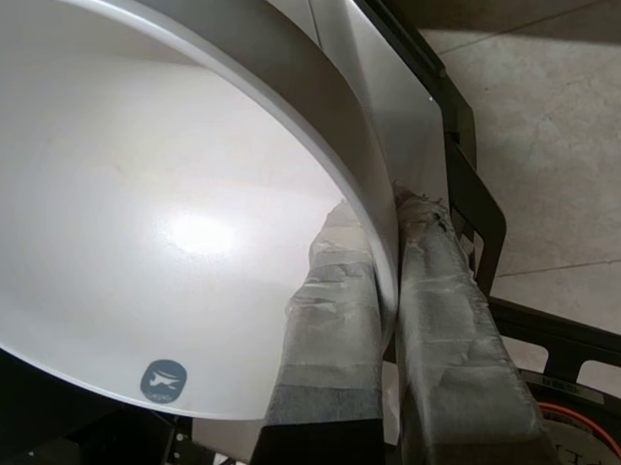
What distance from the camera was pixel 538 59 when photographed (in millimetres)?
659

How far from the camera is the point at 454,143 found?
0.518m

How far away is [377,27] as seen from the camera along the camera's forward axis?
45.9 centimetres

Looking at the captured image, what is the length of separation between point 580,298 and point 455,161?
0.398m

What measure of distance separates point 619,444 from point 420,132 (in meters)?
0.317

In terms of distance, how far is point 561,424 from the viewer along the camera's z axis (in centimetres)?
27.0

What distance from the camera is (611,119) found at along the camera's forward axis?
2.162 ft

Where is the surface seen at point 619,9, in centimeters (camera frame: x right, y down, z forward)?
(35.1, -25.3, 59.8)

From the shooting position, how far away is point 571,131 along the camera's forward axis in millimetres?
684

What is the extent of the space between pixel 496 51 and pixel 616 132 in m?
0.181

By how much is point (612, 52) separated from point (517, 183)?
7.88 inches

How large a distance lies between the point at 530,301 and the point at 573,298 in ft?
0.203

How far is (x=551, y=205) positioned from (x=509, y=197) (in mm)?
58

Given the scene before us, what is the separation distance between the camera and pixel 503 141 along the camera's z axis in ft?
2.377

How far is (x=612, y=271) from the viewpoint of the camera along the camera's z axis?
744 millimetres

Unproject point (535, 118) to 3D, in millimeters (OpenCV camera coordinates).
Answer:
(293, -148, 694)

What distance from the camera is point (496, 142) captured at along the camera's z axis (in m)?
0.729

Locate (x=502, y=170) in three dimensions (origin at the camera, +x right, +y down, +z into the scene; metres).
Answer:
(0.267, -0.086, 0.743)
